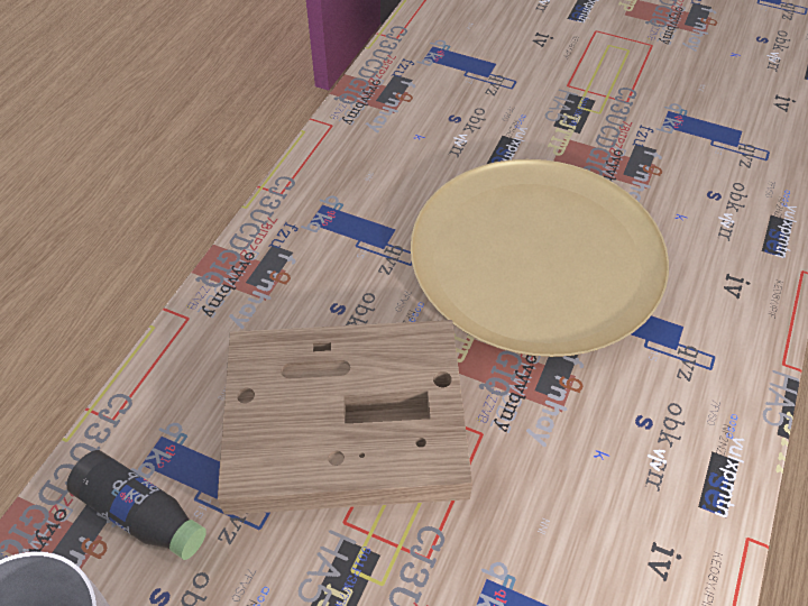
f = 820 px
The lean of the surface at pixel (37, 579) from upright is 3°.
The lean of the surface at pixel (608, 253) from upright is 90°.
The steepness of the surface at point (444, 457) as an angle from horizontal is 0°.
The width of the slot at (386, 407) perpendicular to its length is 1 inch.
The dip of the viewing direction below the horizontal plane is 53°.
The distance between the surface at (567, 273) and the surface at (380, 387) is 10 inches.
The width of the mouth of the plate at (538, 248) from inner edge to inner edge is 11 inches.
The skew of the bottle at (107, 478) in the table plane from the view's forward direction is 58°.
